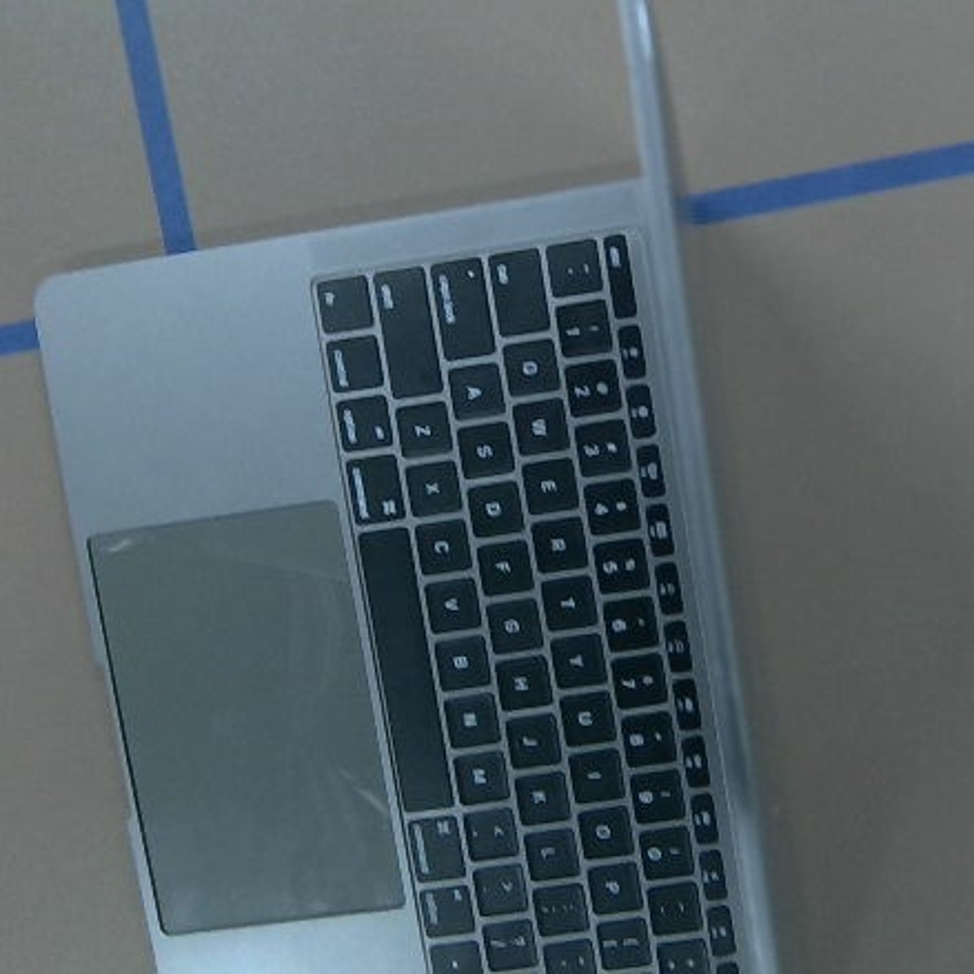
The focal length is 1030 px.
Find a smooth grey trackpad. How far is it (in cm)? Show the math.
Position in the image: (249, 719)
Edge pixels: (211, 518), (280, 921)
Apparent size = sqrt((280 - 211)**2 + (921 - 518)**2) = 409 px
Physical size ~ 13.8 cm
Depth = focal length * physical size / apparent size = 1030 * 13.8 / 409 = 34.8 cm
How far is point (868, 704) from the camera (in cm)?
34.2
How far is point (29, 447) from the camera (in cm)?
34.6
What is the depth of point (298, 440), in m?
0.34
